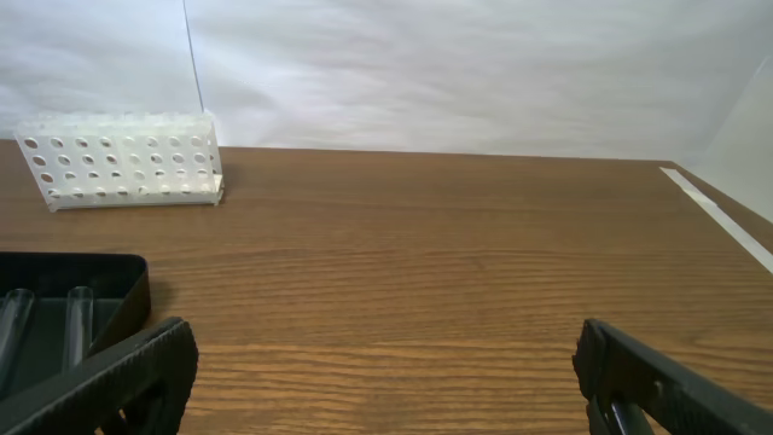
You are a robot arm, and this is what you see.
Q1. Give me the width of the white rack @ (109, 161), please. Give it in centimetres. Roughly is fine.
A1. 10 cm.

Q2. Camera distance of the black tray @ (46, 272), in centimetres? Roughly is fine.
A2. 31 cm.

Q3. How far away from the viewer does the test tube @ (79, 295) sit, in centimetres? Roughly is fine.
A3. 32 cm.

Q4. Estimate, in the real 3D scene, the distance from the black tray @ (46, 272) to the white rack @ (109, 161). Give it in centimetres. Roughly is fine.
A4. 15 cm.

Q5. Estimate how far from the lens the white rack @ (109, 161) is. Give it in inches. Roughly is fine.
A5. 16 in.

